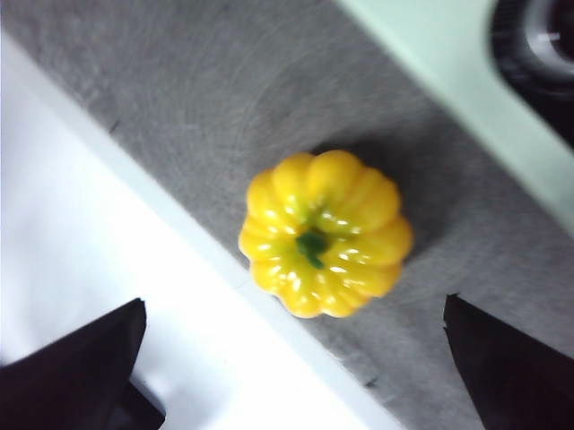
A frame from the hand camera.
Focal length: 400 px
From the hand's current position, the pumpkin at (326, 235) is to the right.
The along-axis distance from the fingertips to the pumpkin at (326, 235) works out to 2.3 inches.
